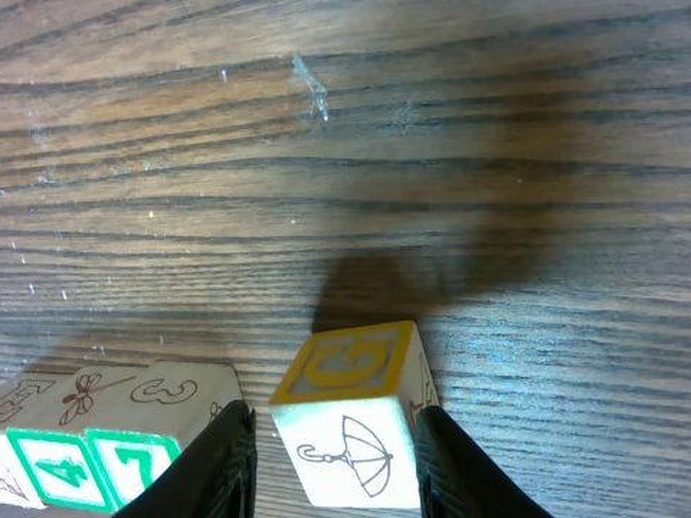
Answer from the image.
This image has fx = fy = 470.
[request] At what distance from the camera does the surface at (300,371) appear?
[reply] Looks like 107 millimeters.
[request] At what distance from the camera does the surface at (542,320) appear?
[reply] Looks like 109 millimeters.
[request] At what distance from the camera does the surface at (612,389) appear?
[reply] Looks like 111 millimeters.
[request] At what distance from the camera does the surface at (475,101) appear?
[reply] Looks like 94 millimeters.
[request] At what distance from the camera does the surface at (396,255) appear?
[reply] Looks like 113 millimeters.
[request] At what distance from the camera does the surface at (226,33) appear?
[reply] Looks like 102 millimeters.
